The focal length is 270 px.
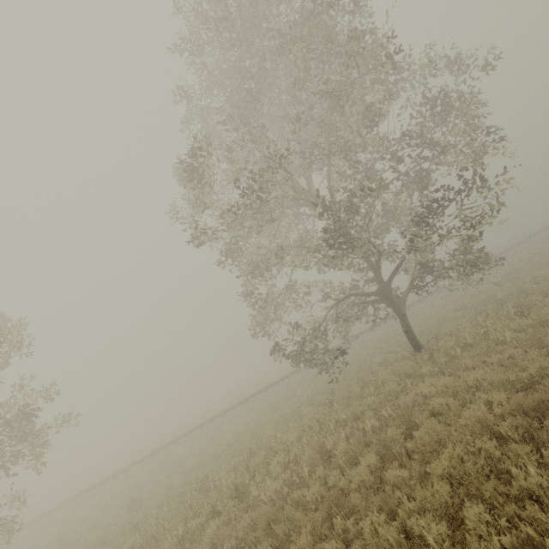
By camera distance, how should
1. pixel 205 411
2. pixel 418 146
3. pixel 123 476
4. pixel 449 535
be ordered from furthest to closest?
1. pixel 205 411
2. pixel 123 476
3. pixel 418 146
4. pixel 449 535

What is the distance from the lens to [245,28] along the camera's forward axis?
34.7ft

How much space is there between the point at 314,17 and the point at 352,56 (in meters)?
1.66

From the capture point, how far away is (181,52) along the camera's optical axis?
1182 centimetres

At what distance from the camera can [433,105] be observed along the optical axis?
36.5ft

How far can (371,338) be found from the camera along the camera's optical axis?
974 inches

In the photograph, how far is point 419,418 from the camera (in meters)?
7.31

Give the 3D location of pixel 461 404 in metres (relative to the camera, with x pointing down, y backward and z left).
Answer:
(3.42, -7.23, -4.93)

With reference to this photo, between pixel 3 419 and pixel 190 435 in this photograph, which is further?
pixel 190 435

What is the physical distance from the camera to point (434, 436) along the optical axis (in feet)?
19.1

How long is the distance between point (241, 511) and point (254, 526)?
97 centimetres

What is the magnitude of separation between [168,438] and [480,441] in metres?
34.7

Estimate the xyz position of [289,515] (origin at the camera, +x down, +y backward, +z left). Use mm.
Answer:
(5495, -6246, -342)

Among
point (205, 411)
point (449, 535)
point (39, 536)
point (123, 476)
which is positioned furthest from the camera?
point (205, 411)

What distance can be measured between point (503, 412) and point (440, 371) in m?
4.41

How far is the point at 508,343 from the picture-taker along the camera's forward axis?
8.88m

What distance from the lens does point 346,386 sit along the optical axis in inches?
579

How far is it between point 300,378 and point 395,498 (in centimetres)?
1940

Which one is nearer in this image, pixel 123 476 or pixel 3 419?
pixel 3 419

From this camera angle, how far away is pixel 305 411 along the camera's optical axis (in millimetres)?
13039
